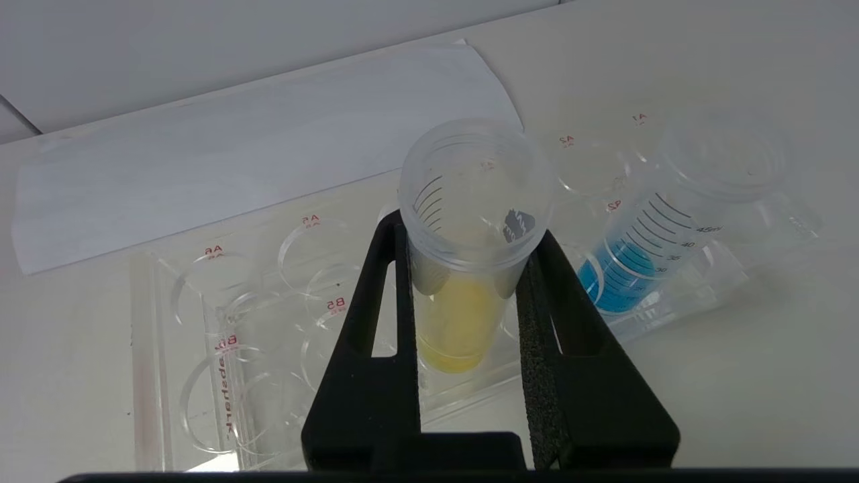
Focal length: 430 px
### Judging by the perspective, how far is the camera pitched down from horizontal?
about 60 degrees

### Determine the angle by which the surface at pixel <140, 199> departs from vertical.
about 88 degrees

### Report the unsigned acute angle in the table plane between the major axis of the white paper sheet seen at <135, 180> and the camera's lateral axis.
about 21 degrees

